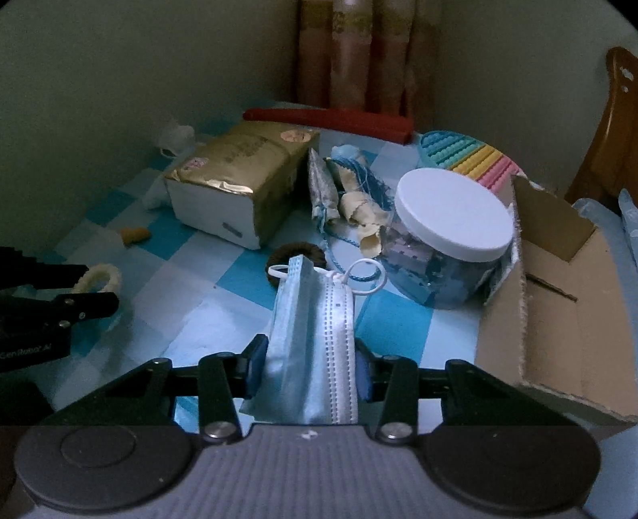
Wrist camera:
[request] Please tell me the depth of the spot at pixel [176, 290] as seen from the camera. Give it in cm.
[reply] Somewhere near 21.5 cm.
[request] Please tell me the depth of the spot at pixel [222, 33] as seen from the camera. Give it in cm.
[reply] I'd estimate 35.5 cm.
[request] Work out how far the spot at pixel [463, 82] is from the camera's viewpoint. Give it in cm.
[reply] Looks like 83.3 cm.
